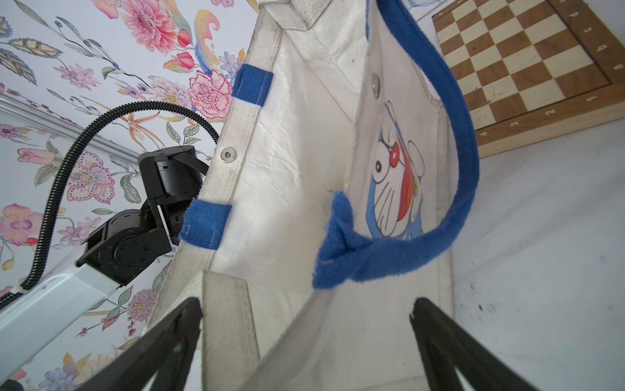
- estimated width of the blue strap @ (205,215) (m): 0.036
